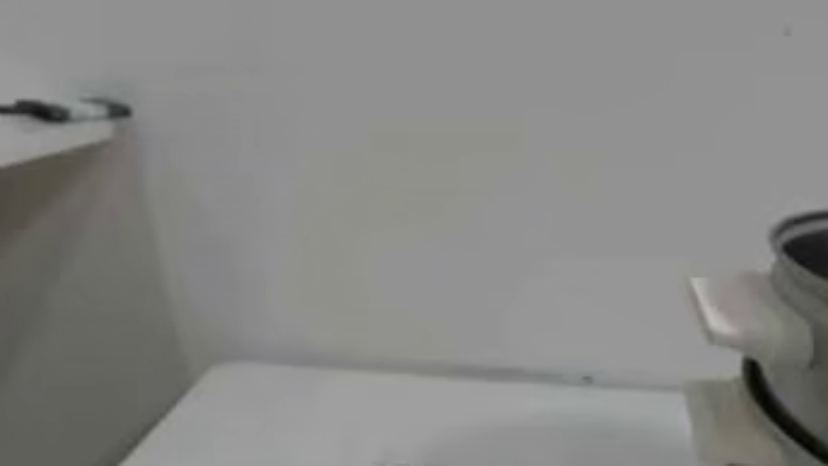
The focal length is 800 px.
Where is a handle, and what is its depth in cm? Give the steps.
Location: (751, 322)
Edges: (701, 319), (802, 319)
Size in pixels = 802 - 701 = 101 px
Real size ~ 4.4 cm
Distance from the camera = focal length * real size / size in pixels = 800 * 4.4 / 101 = 34.9 cm
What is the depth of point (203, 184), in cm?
71.9
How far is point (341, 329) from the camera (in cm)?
75.8
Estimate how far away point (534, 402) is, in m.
0.710
